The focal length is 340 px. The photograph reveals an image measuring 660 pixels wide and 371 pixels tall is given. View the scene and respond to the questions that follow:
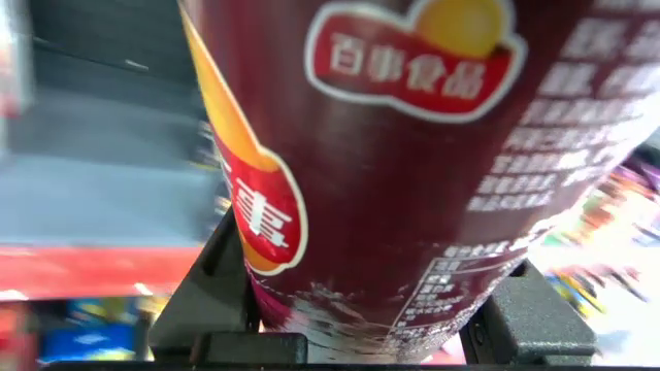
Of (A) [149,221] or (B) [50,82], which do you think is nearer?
(A) [149,221]

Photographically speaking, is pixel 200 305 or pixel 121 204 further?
pixel 121 204

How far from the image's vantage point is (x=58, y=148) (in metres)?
0.36

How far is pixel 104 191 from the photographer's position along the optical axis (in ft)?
1.12

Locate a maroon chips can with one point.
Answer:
(413,155)

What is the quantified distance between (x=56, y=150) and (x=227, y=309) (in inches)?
15.53

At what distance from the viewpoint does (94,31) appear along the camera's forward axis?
42.6 centimetres

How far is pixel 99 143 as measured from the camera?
398 millimetres

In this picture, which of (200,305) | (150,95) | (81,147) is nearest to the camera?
(200,305)

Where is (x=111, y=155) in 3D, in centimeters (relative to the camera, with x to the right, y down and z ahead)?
(-24.7, -3.4, 38.9)

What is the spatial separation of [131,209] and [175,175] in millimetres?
79

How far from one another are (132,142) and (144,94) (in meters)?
0.10

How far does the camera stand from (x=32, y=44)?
412 mm

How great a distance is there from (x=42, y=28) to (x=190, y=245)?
33.4cm

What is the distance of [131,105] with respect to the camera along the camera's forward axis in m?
0.49

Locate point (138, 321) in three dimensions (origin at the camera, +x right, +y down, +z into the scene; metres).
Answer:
(-0.297, 0.216, 0.534)

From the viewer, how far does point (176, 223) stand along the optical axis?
0.34 meters

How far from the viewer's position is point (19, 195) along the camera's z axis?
0.30 metres
